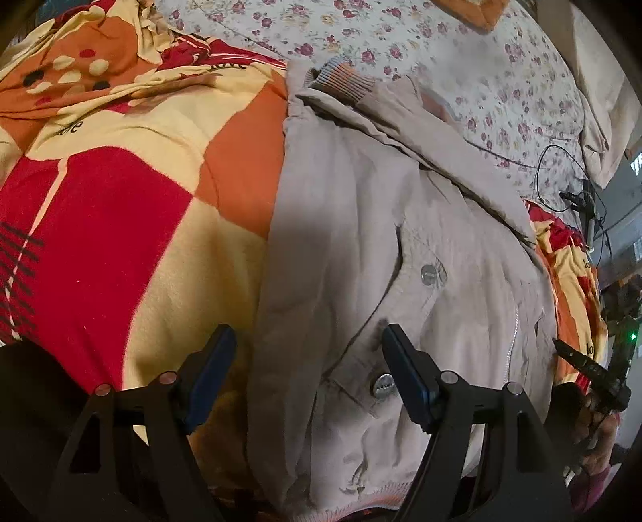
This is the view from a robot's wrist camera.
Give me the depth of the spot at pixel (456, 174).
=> Around 22.3 centimeters.
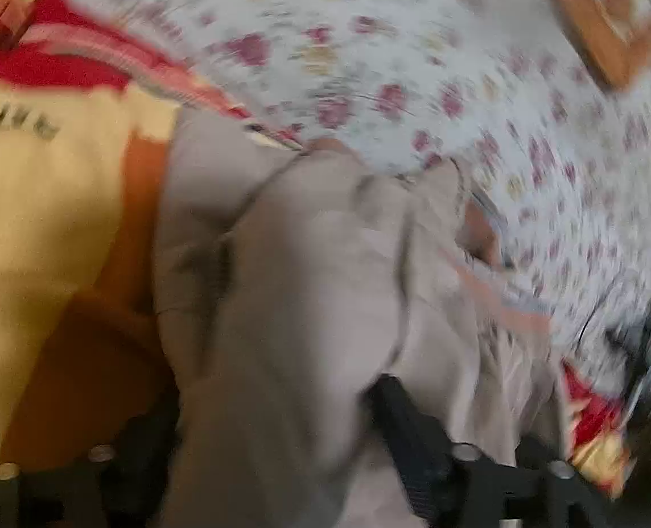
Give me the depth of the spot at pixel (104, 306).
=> Around 9.5 centimeters.
